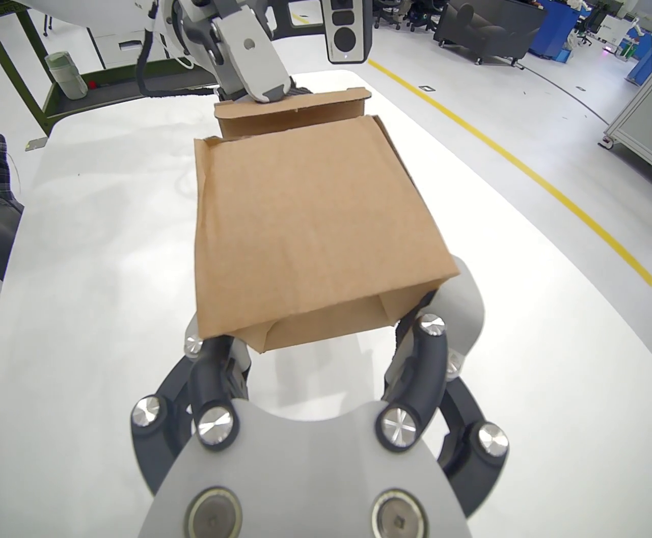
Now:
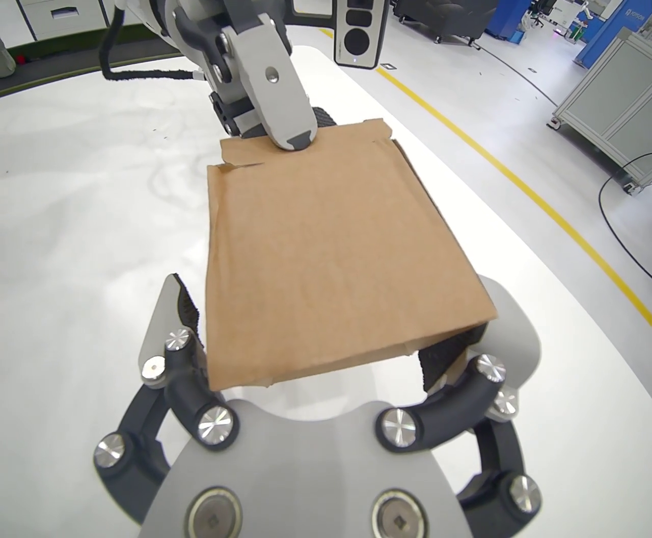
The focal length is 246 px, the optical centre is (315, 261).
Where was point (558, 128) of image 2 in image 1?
[610, 148]
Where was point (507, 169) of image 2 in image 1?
[554, 189]
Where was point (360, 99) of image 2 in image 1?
[392, 115]
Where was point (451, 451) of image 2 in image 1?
hidden
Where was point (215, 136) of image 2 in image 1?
hidden
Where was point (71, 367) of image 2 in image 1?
[115, 339]
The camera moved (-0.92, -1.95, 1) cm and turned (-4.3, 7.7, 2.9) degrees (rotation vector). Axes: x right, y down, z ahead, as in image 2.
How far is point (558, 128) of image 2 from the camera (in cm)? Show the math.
Same point in image 1: (610, 148)
Lens distortion: too large to triangulate
Estimated depth ≈ 202.5 cm
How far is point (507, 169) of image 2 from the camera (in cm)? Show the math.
Same point in image 1: (554, 189)
Lens distortion: too large to triangulate
Estimated depth ≈ 153.3 cm
